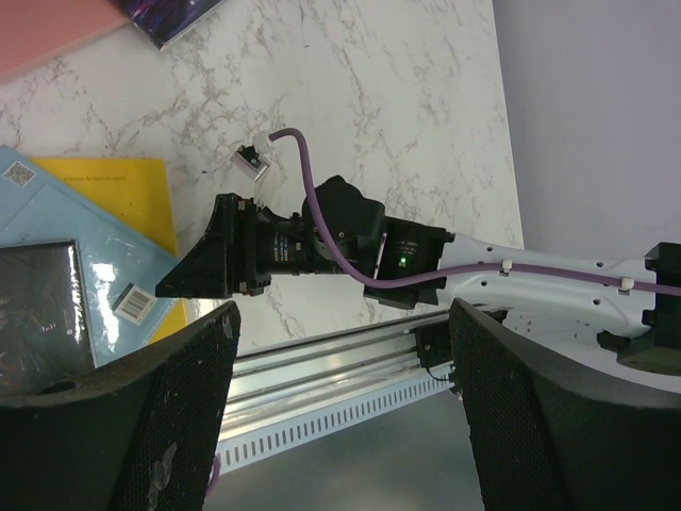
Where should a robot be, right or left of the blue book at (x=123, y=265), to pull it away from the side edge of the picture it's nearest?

right

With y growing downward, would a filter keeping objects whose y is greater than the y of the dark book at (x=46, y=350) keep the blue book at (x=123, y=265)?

no

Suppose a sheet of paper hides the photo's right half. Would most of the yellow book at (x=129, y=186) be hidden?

no

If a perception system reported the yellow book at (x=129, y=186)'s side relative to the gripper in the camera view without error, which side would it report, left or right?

left

